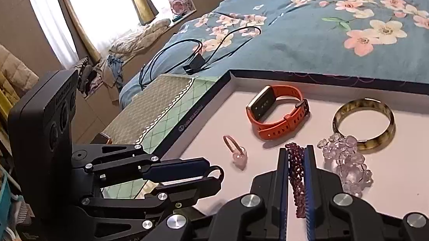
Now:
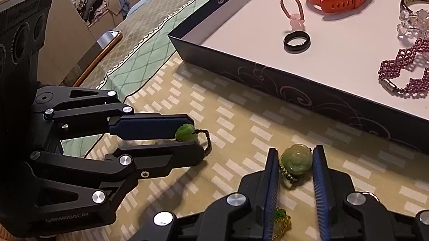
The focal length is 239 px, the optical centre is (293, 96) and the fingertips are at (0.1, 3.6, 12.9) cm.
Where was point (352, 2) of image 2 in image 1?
[287, 128]
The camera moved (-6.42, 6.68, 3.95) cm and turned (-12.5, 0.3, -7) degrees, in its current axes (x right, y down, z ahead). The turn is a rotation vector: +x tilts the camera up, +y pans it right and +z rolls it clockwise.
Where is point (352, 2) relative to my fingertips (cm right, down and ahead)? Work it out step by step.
Same point in image 1: (287, 128)
Lens distortion: too large to triangulate
Depth ~ 21.1 cm
Right of the camera ~ 5.6 cm
Down from the camera ~ -9.0 cm
From the fingertips = (right, down, depth) - fingertips = (5.6, -9.0, 21.1) - (0.1, 3.6, 12.9) = (5.5, -12.6, 8.2) cm
Is that point where the fingertips would close? no
